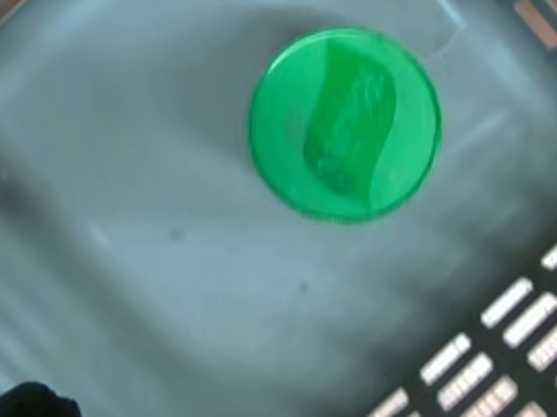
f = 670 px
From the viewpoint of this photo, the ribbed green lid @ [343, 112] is 9 in away.
